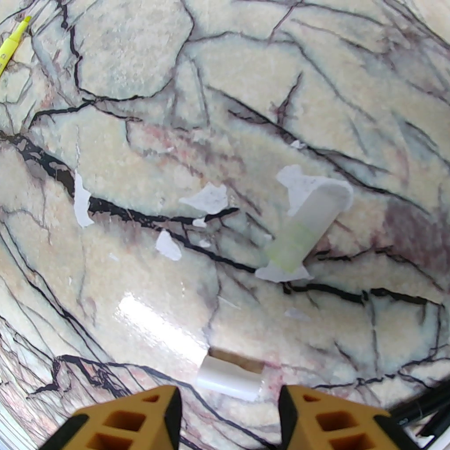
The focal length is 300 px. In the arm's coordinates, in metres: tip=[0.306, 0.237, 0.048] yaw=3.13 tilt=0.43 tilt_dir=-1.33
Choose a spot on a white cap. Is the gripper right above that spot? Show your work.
White cap: at (220, 376)
Going straight down, the gripper lands at: (249, 323)
Error right in the image ≈ -0.015 m
Error up in the image ≈ -0.031 m
Image right, in the arm's axes = (cos(yaw), sin(yaw)) = (cos(3.13), sin(3.13)) = (-1.000, 0.012)
Image up, in the arm's axes = (-sin(yaw), cos(yaw)) = (-0.012, -1.000)
Move = error right × image right + error up × image up = -0.015 × (-1.000, 0.012) + (-0.031) × (-0.012, -1.000) = (0.015, 0.031) m
Goal = tip + move = (0.306, 0.237) + (0.015, 0.031) = (0.321, 0.268) m
Distance to move = √(0.015² + 0.031²) = 0.034 m
Lined up (within 0.02 m)? 0.034 ≥ 0.02, so no
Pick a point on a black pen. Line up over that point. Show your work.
Black pen: at (448, 392)
Going straight down, the gripper lands at: (249, 323)
Error right in the image ≈ 0.121 m
Error up in the image ≈ -0.050 m
Image right, in the arm's axes = (cos(yaw), sin(yaw)) = (cos(3.13), sin(3.13)) = (-1.000, 0.012)
Image up, in the arm's axes = (-sin(yaw), cos(yaw)) = (-0.012, -1.000)
Move = error right × image right + error up × image up = 0.121 × (-1.000, 0.012) + (-0.050) × (-0.012, -1.000) = (-0.120, 0.051) m
Goal = tip + move = (0.306, 0.237) + (-0.120, 0.051) = (0.186, 0.288) m
Distance to move = √((-0.120)² + 0.051²) = 0.130 m
Lined up to begin with (within 0.02 m)? 0.130 ≥ 0.02, so no
